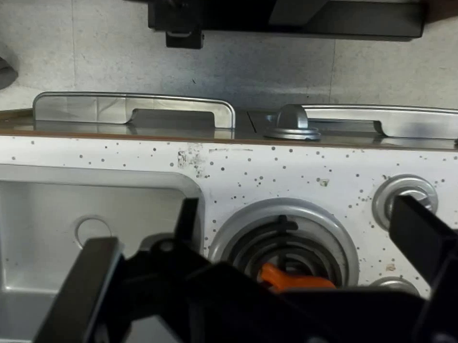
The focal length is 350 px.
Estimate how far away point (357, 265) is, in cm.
29.2
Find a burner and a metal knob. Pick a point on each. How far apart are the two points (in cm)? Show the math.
Burner: at (273, 244), depth ≈ 28.1 cm
Metal knob: at (405, 184), depth ≈ 28.0 cm
Difference across the image ≈ 11.5 cm
Depth difference = 28.1 − 28.0 = 0.1 cm
Total distance = √(difference across the image² + depth difference²) = √(11.5² + 0.1²) = 11.5 cm
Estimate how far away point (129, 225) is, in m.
0.385
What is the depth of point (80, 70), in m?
0.830
